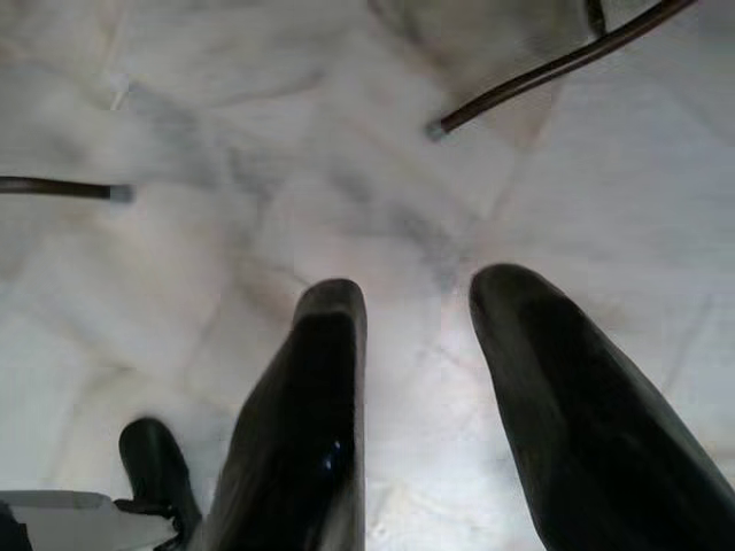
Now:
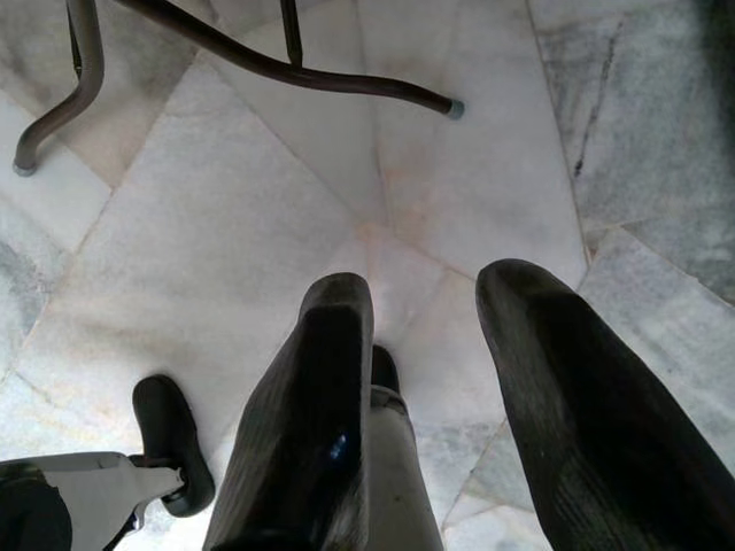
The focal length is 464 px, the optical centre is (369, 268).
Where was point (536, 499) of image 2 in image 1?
on the gripper
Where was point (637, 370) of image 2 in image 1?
on the gripper
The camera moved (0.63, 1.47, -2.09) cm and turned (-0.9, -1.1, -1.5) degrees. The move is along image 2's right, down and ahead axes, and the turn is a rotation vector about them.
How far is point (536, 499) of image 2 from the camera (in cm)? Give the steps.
Match in image 1: it moves with the camera, so can't triangulate
Estimated depth ≈ 7.3 cm
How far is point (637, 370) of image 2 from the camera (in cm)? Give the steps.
Match in image 1: it moves with the camera, so can't triangulate
Estimated depth ≈ 6.4 cm
